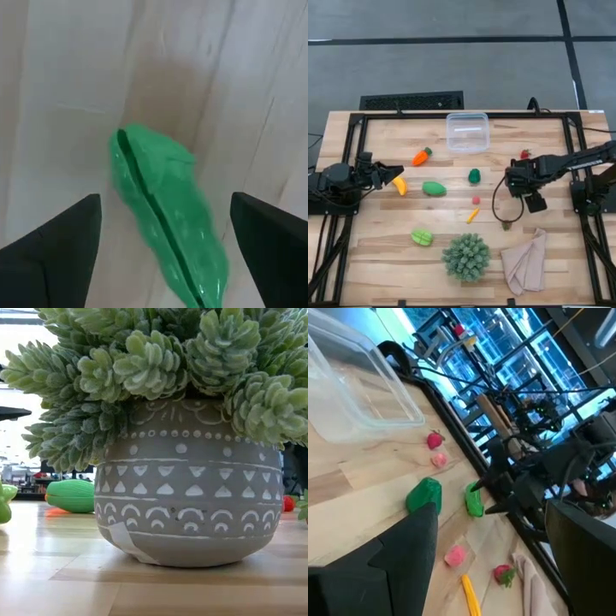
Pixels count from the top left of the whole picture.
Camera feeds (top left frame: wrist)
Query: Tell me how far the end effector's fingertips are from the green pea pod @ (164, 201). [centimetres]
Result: Roughly 0.3 centimetres.
